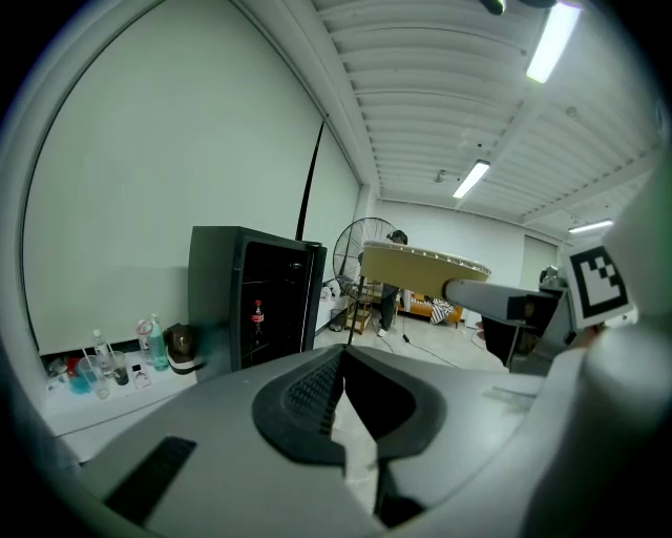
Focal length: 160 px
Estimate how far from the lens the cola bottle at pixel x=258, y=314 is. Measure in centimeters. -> 65.8 cm.
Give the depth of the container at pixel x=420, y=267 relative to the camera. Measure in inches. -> 5.8 in.
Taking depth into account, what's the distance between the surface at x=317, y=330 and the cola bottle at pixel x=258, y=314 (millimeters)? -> 1630 mm.
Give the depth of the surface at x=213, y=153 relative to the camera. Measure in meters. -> 0.631 m.
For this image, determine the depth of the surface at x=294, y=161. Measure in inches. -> 49.5 in.
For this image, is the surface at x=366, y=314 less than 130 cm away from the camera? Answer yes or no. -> No.
